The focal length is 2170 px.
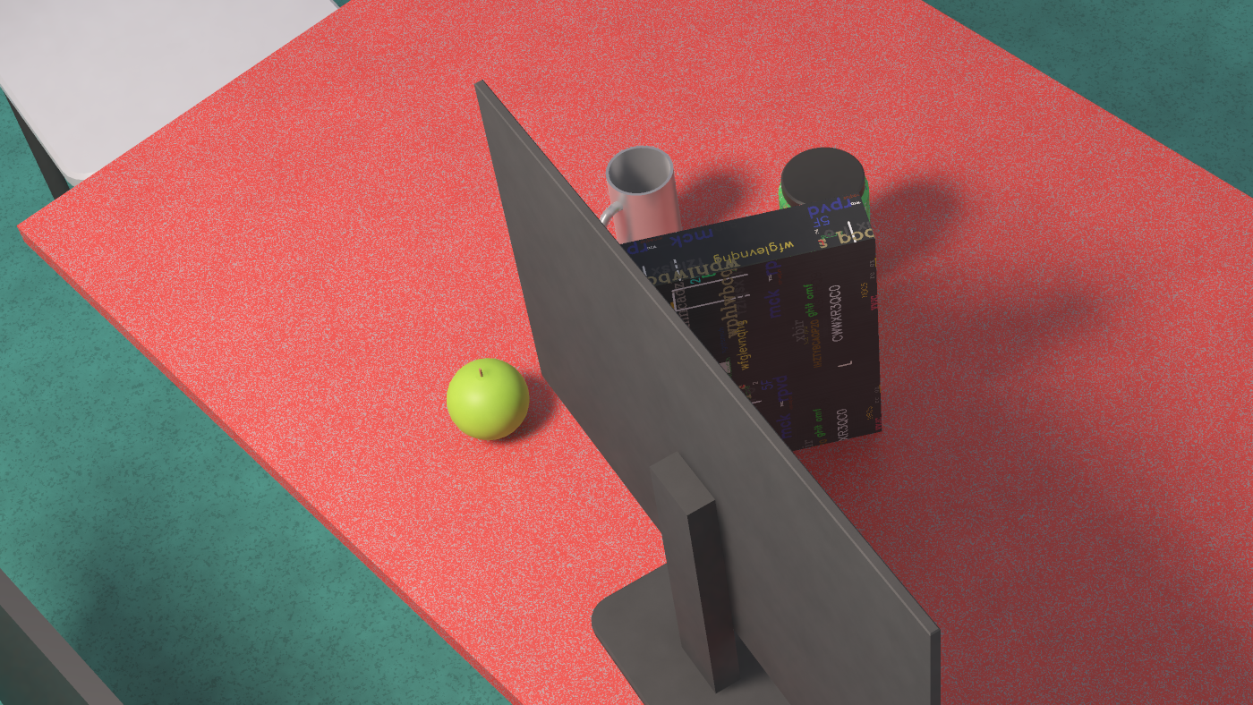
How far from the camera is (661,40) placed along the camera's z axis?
7.716ft

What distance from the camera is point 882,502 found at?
194.8cm

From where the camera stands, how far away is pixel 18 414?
3.186 metres

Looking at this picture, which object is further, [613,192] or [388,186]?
[388,186]

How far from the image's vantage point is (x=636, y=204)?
2075mm

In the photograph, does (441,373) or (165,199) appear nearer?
(441,373)

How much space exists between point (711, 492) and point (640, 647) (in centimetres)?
28.2

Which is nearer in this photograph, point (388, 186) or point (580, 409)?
point (580, 409)

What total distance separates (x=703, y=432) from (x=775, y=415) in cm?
38.0

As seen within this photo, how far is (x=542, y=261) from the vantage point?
1.761 m

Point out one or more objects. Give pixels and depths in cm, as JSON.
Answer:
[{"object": "box", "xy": [783, 311], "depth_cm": 183.6}]

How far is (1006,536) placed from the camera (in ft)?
6.270

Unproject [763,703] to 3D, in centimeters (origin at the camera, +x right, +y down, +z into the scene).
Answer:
(11.6, 29.6, 182.4)

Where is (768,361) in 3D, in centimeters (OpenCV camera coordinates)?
(12.3, 0.8, 188.5)

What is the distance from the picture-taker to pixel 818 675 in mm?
1615

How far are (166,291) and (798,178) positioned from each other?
2.171 ft

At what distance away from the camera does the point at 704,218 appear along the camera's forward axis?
2184 mm

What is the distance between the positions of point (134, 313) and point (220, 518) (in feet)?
2.894
